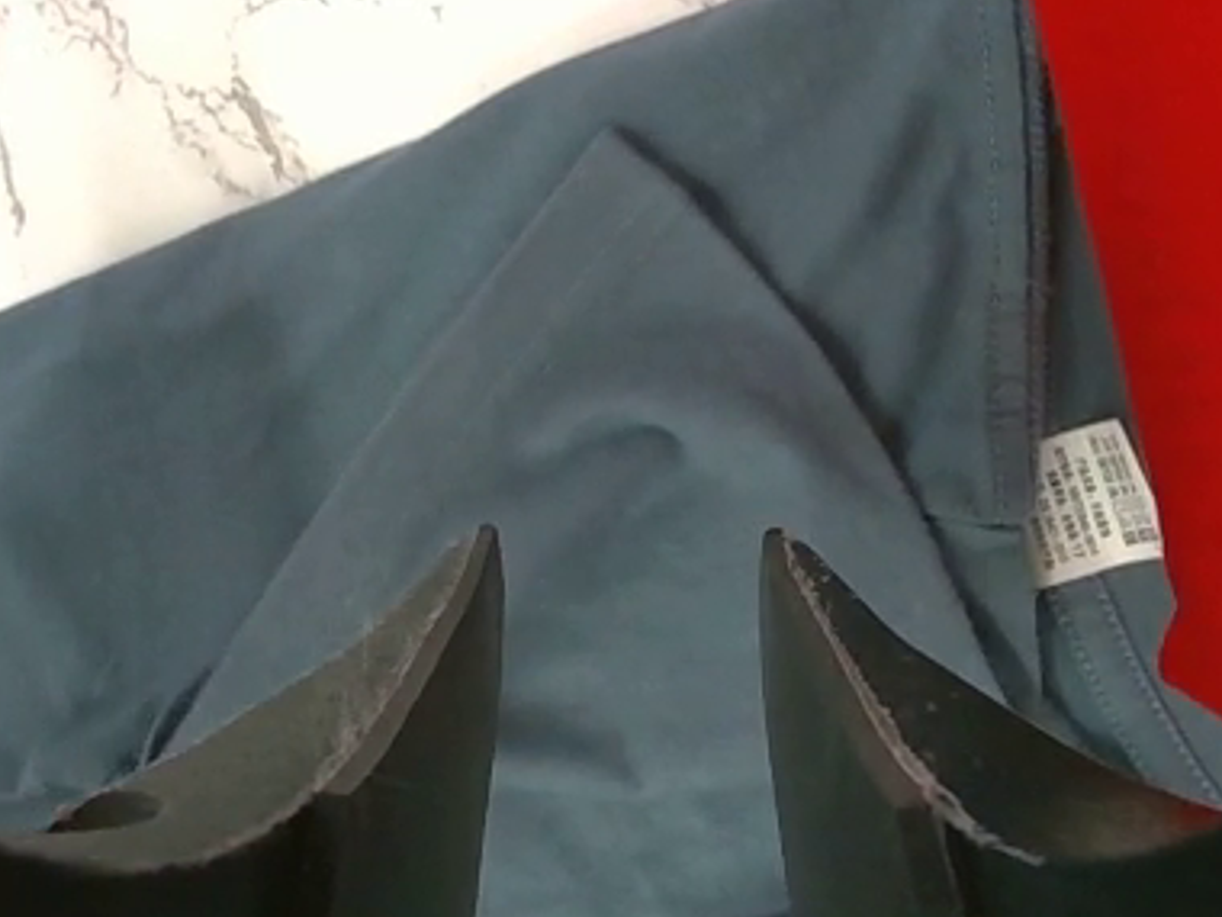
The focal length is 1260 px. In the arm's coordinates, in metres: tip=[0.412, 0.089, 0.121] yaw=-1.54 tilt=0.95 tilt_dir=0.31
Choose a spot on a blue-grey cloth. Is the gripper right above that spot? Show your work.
Blue-grey cloth: at (738, 278)
Going straight down, the gripper lands at: (804, 524)
Error right in the image: about -0.013 m
Error up in the image: about 0.046 m
Image right, in the arm's axes = (cos(yaw), sin(yaw)) = (cos(-1.54), sin(-1.54)) = (0.031, -1.000)
Image up, in the arm's axes = (-sin(yaw), cos(yaw)) = (1.000, 0.031)
Move = error right * image right + error up * image up = -0.013 * (0.031, -1.000) + 0.046 * (1.000, 0.031) = (0.046, 0.014) m
Goal = tip + move = (0.412, 0.089) + (0.046, 0.014) = (0.458, 0.103) m
Distance to move = sqrt(0.046^2 + 0.014^2) = 0.048 m
Lined up (within 0.02 m)? 0.048 >= 0.02, so no
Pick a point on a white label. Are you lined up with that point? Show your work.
White label: at (1094, 506)
Going straight down, the gripper lands at: (804, 524)
Error right in the image: about 0.051 m
Error up in the image: about 0.003 m
Image right, in the arm's axes = (cos(yaw), sin(yaw)) = (cos(-1.54), sin(-1.54)) = (0.031, -1.000)
Image up, in the arm's axes = (-sin(yaw), cos(yaw)) = (1.000, 0.031)
Move = error right * image right + error up * image up = 0.051 * (0.031, -1.000) + 0.003 * (1.000, 0.031) = (0.005, -0.051) m
Goal = tip + move = (0.412, 0.089) + (0.005, -0.051) = (0.417, 0.038) m
Distance to move = sqrt(0.005^2 + (-0.051)^2) = 0.051 m
Lined up (within 0.02 m)? 0.051 >= 0.02, so no
